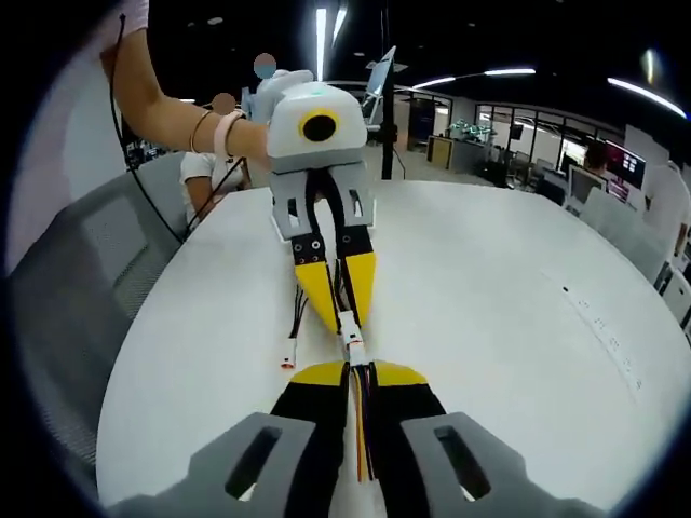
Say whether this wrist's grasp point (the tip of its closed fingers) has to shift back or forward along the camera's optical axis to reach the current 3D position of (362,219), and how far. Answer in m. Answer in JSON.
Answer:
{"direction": "forward", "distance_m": 0.033}

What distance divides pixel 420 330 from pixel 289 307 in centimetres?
12.6

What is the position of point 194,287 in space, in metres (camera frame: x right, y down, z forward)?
(-0.195, 0.032, 0.229)

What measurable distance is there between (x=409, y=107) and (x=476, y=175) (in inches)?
102.72

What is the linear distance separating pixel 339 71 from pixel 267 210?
20.862 feet

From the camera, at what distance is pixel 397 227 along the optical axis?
0.361 meters

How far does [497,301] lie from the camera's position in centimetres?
21.9

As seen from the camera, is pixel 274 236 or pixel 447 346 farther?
pixel 274 236

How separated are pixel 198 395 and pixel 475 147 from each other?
555.3 cm

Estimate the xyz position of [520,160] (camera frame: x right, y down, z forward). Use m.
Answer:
(3.851, -2.336, 3.780)

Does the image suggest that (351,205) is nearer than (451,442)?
No

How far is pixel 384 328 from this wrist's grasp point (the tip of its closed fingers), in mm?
70

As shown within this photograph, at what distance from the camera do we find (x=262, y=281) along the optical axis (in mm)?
245

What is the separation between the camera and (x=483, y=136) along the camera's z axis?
4.103 metres

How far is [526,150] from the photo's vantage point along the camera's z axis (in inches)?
144.80

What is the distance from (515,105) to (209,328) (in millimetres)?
7034

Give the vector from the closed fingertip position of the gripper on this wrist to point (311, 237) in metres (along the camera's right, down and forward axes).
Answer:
(-0.040, -0.072, 0.025)

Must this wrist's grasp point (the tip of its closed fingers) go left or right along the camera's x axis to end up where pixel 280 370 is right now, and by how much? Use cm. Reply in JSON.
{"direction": "left", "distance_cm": 6.9}

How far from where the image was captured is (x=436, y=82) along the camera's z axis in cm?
449.3

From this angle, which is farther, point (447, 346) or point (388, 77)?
point (388, 77)

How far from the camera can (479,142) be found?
13.842 ft

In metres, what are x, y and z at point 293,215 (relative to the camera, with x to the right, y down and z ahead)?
(-0.044, -0.034, 0.160)

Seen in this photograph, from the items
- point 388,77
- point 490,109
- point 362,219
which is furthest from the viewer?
point 490,109

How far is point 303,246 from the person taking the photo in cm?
14.9

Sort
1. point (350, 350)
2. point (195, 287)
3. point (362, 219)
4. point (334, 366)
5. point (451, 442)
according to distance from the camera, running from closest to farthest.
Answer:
point (451, 442)
point (334, 366)
point (350, 350)
point (362, 219)
point (195, 287)

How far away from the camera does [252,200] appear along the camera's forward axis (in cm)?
47.5

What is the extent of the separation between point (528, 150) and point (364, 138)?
590.6 centimetres
